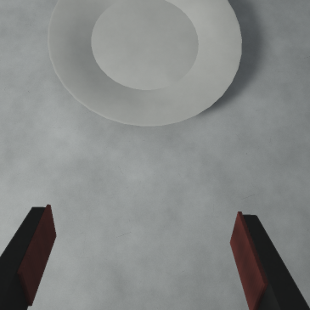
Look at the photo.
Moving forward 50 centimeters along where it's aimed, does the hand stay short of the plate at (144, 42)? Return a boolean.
False

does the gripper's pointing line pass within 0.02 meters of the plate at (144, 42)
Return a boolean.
True

